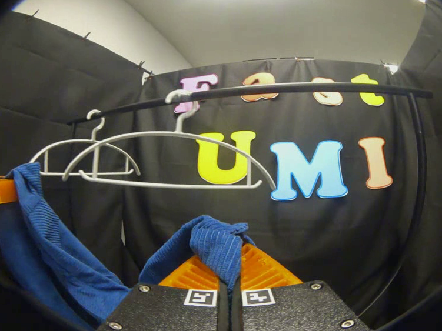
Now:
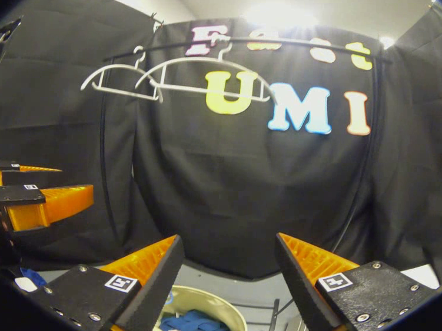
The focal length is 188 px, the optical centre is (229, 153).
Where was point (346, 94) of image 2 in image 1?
[361, 143]
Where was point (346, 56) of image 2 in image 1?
[354, 94]
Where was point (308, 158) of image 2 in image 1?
[322, 228]
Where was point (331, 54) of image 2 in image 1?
[337, 95]
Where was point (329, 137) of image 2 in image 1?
[346, 200]
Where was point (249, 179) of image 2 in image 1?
hidden
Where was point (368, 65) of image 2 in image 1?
[379, 100]
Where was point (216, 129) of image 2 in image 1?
[210, 204]
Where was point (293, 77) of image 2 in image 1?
[297, 132]
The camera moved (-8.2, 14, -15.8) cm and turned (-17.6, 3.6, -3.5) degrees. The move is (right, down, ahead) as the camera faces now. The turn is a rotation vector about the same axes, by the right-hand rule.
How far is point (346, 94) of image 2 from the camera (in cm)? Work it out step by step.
Match in image 1: (361, 143)
Lens distortion: too large to triangulate
Depth ≈ 96.6 cm
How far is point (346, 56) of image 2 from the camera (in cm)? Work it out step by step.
Match in image 1: (354, 94)
Lens distortion: too large to triangulate
Depth ≈ 96.3 cm
